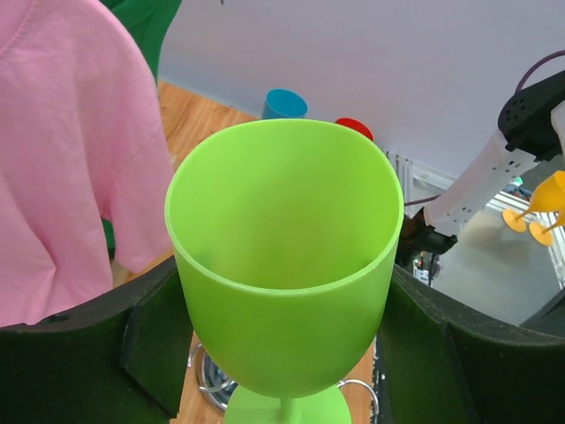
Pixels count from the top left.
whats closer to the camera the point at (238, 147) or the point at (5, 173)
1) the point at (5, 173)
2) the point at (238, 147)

2

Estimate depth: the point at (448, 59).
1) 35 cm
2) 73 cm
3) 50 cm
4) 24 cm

2

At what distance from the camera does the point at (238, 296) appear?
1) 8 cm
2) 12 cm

1

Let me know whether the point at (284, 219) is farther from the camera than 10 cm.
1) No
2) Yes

2

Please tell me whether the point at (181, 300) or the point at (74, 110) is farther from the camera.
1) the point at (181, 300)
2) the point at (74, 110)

2

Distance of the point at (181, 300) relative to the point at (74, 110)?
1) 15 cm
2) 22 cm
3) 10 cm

2

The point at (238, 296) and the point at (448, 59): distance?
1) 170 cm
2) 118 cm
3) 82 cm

3

